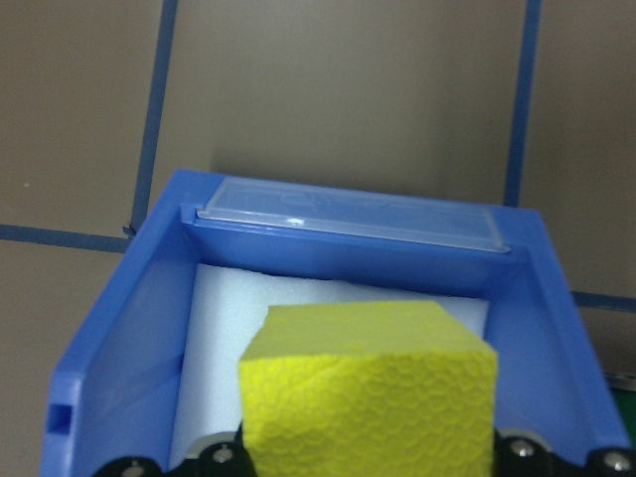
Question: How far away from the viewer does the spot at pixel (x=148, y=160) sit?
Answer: 31.7 cm

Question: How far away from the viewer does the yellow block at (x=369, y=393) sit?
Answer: 11.5 cm

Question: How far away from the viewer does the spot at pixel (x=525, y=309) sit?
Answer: 22.7 cm

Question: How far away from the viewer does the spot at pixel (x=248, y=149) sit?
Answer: 31.7 cm

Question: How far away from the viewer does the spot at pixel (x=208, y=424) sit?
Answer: 26.6 cm

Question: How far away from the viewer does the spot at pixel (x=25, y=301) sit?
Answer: 30.8 cm

